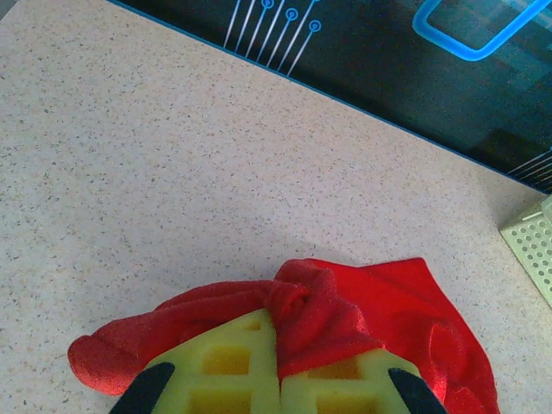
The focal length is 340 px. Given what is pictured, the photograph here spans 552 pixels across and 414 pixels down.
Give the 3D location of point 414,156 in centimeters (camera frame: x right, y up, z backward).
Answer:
(23.9, 8.6, -57.7)

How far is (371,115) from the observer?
580mm

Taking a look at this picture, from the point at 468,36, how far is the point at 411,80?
0.310 ft

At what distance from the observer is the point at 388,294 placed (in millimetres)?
426

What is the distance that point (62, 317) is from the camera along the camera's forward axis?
297 millimetres

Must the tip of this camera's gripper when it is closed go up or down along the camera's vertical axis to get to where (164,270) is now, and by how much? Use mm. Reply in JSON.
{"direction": "down", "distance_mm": 32}

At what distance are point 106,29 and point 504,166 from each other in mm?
741

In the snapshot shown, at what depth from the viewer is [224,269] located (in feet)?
1.218

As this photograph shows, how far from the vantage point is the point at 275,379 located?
0.197ft

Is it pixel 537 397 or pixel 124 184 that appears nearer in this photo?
pixel 124 184

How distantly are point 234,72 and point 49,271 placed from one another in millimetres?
351

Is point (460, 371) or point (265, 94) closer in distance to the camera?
point (460, 371)

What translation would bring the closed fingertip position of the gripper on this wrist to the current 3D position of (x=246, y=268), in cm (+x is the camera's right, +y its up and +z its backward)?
(-3.5, -3.6, -28.8)

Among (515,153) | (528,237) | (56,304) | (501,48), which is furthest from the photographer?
(515,153)

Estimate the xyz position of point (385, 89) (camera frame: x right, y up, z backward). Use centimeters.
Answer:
(18.1, 19.4, -55.3)

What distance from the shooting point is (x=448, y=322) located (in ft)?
1.443

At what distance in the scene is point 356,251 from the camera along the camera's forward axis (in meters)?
0.449

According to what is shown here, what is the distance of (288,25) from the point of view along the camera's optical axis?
0.480m

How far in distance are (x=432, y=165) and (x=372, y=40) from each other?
9.41 inches

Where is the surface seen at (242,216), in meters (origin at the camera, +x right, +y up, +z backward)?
(-0.040, -0.012, -0.405)

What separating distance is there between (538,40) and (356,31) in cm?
24.3

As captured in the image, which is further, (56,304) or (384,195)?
(384,195)

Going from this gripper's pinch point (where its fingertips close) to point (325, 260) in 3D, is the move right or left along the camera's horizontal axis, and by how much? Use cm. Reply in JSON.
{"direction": "right", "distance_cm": 6.1}

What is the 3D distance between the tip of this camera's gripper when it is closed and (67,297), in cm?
29.0

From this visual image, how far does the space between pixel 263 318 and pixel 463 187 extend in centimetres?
61.6

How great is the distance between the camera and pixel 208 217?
0.388m

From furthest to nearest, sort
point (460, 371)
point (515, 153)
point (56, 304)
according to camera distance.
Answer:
point (515, 153), point (460, 371), point (56, 304)
